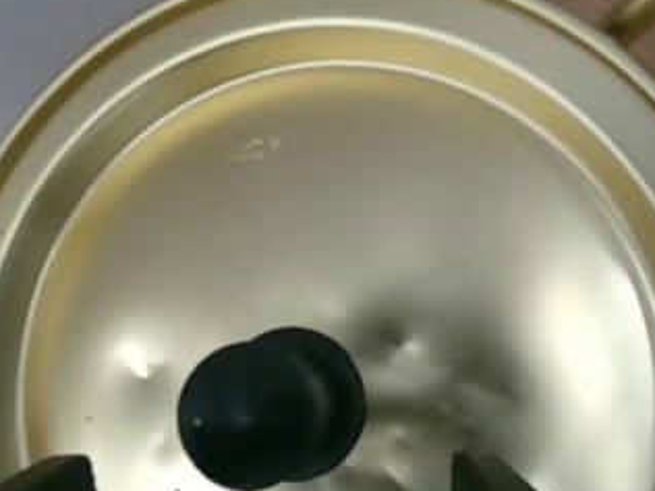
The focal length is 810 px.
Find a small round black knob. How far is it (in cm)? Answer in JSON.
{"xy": [272, 409], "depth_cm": 12.9}
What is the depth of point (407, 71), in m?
0.152
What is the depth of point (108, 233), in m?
0.169
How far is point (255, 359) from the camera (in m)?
0.132
